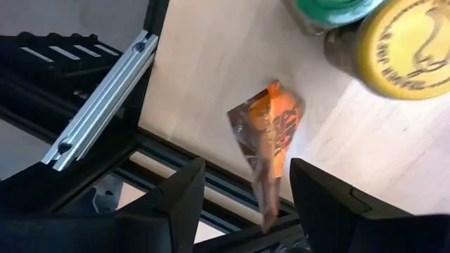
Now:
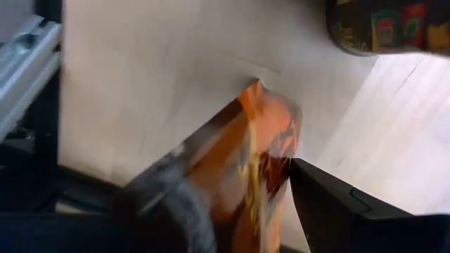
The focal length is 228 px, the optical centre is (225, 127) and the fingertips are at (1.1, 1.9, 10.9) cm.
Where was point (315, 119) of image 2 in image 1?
[314, 110]
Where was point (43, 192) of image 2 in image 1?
[130, 142]
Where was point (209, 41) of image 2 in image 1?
[249, 54]
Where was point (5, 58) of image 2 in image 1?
[129, 56]
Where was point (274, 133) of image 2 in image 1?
[284, 108]
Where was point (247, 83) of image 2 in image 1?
[272, 82]
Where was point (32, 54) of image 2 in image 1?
[141, 54]
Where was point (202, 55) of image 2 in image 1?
[244, 62]
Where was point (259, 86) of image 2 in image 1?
[278, 84]
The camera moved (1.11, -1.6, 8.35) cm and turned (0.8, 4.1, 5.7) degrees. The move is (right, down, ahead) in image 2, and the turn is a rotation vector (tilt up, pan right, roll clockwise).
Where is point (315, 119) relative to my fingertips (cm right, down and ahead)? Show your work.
In image 1: (314, 110)
Lens distortion: small
Corrected for the turn = (314, 110) rotated by (-0.8, -4.1, -5.7) degrees = (294, 106)
Disparity in x = 294 - 315 = -21 px
Pixels from centre = 294 - 225 = 69 px
Depth = (focal length * move right - pixels from centre * move ahead) / disparity = (228 * 1.11 - 69 * 8.35) / (-21) = (253.08 - 576.15) / (-21) = -323.07 / (-21) = 15.4 cm
Right of the camera = (x - centre x) * depth / focal length = (315 - 225) * 15.4 / 228 = 6.1 cm
Down from the camera = (y - centre y) * depth / focal length = (119 - 127) * 15.4 / 228 = -0.5 cm
From the fingertips = (right, down, depth) - fingertips = (6.1, -0.5, 15.4) - (1.1, 1.9, 10.9) = (5.0, -2.4, 4.5) cm
Between the fingers? no
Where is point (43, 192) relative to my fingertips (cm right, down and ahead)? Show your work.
In image 1: (130, 142)
Lens distortion: small
Corrected for the turn = (130, 142) rotated by (-0.8, -4.1, -5.7) degrees = (112, 156)
Disparity in x = 112 - 43 = 69 px
Pixels from centre = 112 - 225 = -113 px
Depth = (focal length * move right - pixels from centre * move ahead) / disparity = (228 * 1.11 - (-113) * 8.35) / 69 = (253.08 - (-943.55)) / 69 = 1196.63 / 69 = 17.3 cm
Right of the camera = (x - centre x) * depth / focal length = (43 - 225) * 17.3 / 228 = -13.8 cm
Down from the camera = (y - centre y) * depth / focal length = (192 - 127) * 17.3 / 228 = 4.9 cm
From the fingertips = (right, down, depth) - fingertips = (-13.8, 4.9, 17.3) - (1.1, 1.9, 10.9) = (-14.9, 3.0, 6.4) cm
Between the fingers? no
